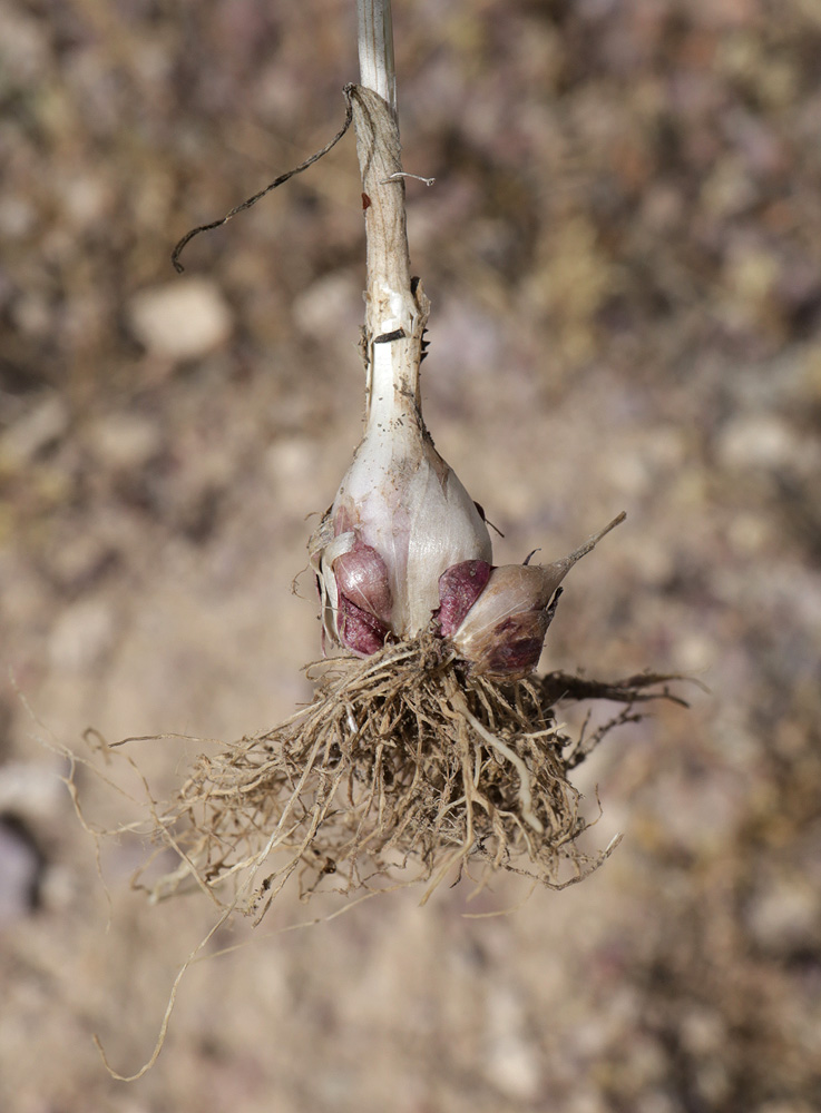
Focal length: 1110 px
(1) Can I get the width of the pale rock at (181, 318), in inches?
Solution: about 1.0 inches
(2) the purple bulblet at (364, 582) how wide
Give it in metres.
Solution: about 0.006 metres
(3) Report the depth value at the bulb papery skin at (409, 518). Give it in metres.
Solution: about 0.138 metres
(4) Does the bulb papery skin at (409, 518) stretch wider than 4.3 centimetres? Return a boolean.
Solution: false
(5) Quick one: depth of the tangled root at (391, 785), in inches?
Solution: about 6.0 inches
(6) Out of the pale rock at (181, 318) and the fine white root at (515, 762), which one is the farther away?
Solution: the pale rock
